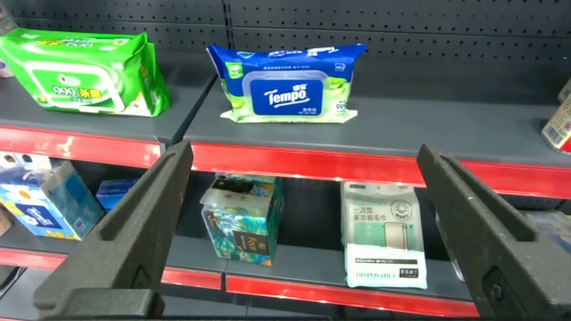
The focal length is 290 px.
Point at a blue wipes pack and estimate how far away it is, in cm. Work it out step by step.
Pixel: (286, 86)
Edges: (221, 84), (351, 83)
Size in pixels = √((351 − 221)² + (84 − 83)²) = 130 px
Physical size ≈ 17.7 cm
Depth = focal length × physical size / size in pixels = 290 × 17.7 / 130 = 39.5 cm
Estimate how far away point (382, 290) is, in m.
0.651
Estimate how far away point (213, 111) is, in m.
0.469
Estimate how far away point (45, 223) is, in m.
0.854
